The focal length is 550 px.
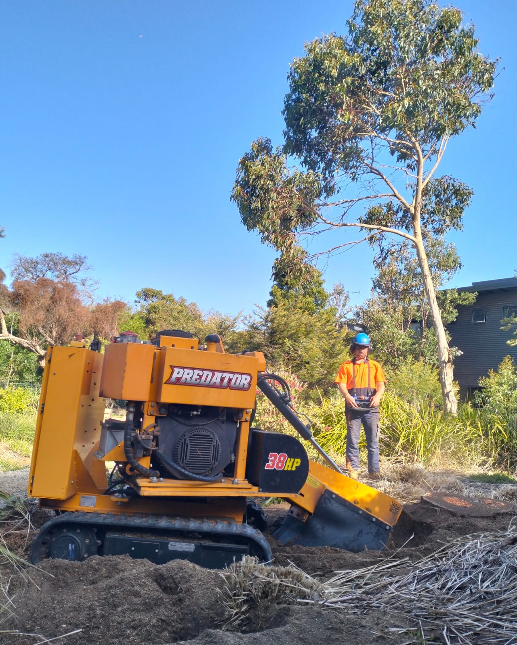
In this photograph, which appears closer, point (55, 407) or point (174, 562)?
point (174, 562)

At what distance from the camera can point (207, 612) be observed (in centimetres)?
289

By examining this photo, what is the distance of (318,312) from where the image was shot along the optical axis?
1753 centimetres

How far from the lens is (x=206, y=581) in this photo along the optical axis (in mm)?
3055

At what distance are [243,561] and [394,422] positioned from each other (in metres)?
6.23

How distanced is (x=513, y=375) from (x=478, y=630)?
33.7ft

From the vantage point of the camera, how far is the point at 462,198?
15492 millimetres

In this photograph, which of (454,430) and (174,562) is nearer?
(174,562)

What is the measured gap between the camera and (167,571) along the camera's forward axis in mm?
3111

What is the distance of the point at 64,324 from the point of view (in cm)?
1802

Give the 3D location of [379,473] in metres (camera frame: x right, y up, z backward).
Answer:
(1.54, -1.92, -6.96)

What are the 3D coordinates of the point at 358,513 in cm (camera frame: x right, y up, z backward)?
(82, -157, -449)

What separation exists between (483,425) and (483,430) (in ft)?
0.52

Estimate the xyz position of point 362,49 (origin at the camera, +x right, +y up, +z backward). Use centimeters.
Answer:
(264, 691, -1388)

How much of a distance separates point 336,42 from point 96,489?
13176 mm

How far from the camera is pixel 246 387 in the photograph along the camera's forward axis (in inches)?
152

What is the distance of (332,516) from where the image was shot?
452 centimetres

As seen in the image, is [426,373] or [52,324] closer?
[426,373]

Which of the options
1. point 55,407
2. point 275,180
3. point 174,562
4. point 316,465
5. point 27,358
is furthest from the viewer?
point 27,358

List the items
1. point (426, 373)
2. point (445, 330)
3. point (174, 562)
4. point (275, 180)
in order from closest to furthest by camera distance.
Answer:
point (174, 562) < point (426, 373) < point (275, 180) < point (445, 330)

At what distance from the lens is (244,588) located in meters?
2.95

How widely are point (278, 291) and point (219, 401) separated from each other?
1398cm

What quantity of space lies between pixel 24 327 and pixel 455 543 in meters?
16.4
